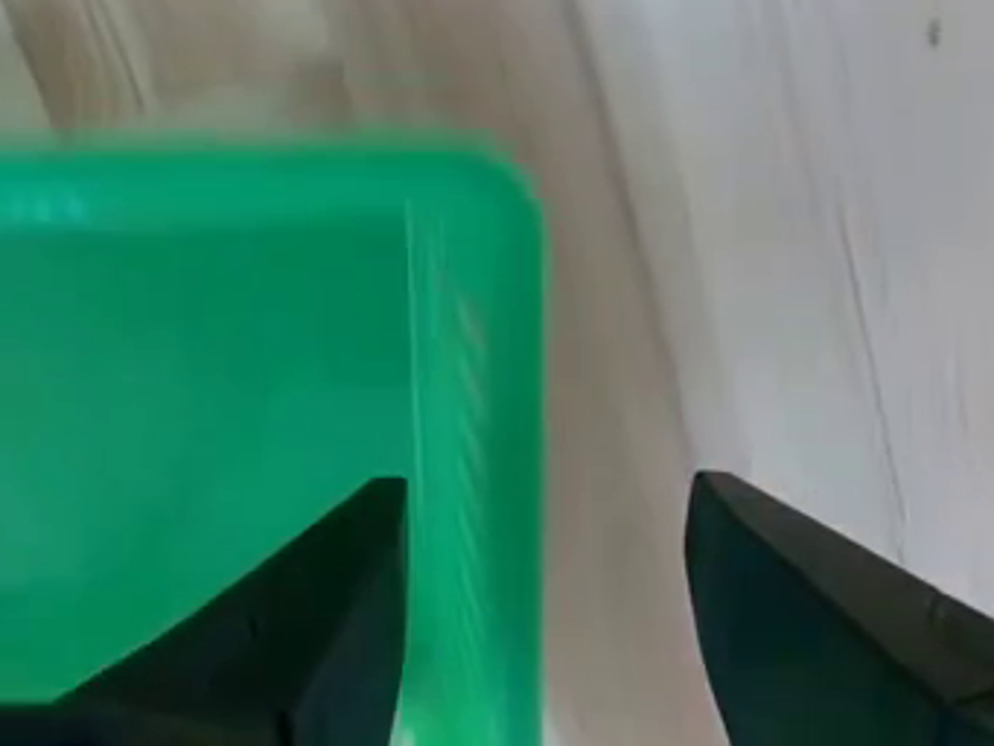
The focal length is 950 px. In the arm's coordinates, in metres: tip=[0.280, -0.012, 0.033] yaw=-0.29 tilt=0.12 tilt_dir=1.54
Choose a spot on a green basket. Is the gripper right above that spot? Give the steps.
Green basket: pixel (13, 380)
Spot straight below the gripper: (535, 409)
Gap right in the picture ≈ -0.082 m
Gap up in the picture ≈ 0.004 m
Picture right, in the arm's axes = (cos(yaw), sin(yaw)) = (cos(-0.29), sin(-0.29)) = (0.958, -0.286)
Picture up, in the arm's axes = (-sin(yaw), cos(yaw)) = (0.286, 0.958)
Move = gap right * picture right + gap up * picture up = -0.082 * (0.958, -0.286) + 0.004 * (0.286, 0.958) = (-0.077, 0.027) m
Target = tip + move = (0.280, -0.012) + (-0.077, 0.027) = (0.203, 0.015) m
Length of the move = sqrt((-0.077)^2 + 0.027^2) = 0.082 m
Lined up (within 0.02 m)? 0.082 >= 0.02, so no
